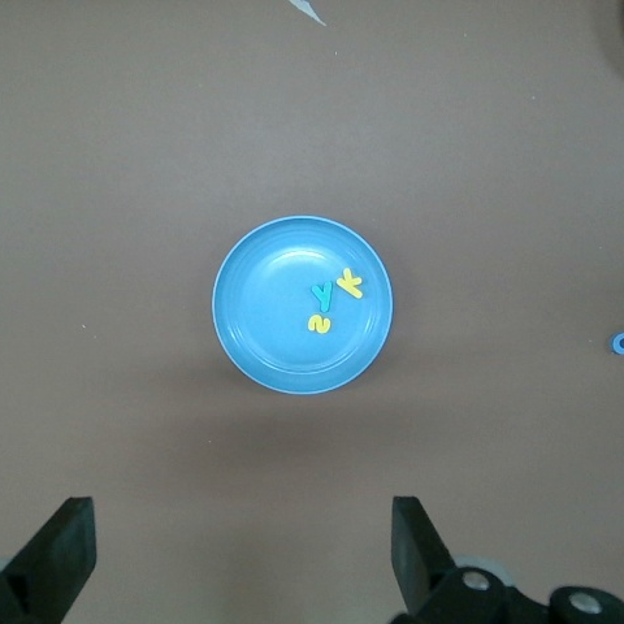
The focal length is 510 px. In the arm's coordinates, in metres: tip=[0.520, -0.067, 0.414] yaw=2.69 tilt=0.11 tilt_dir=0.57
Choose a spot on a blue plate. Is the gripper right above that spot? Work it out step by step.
Blue plate: at (300, 324)
Spot straight below the gripper: (288, 307)
Offset right in the image ≈ 0.014 m
Offset up in the image ≈ -0.020 m
Image right, in the arm's axes = (cos(yaw), sin(yaw)) = (cos(2.69), sin(2.69)) = (-0.900, 0.436)
Image up, in the arm's axes = (-sin(yaw), cos(yaw)) = (-0.436, -0.900)
Move = offset right × image right + offset up × image up = 0.014 × (-0.900, 0.436) + (-0.020) × (-0.436, -0.900) = (-0.004, 0.024) m
Target = tip + move = (0.520, -0.067) + (-0.004, 0.024) = (0.516, -0.043) m
Length of the move = √((-0.004)² + 0.024²) = 0.024 m
Lined up (within 0.02 m)? 0.024 ≥ 0.02, so no
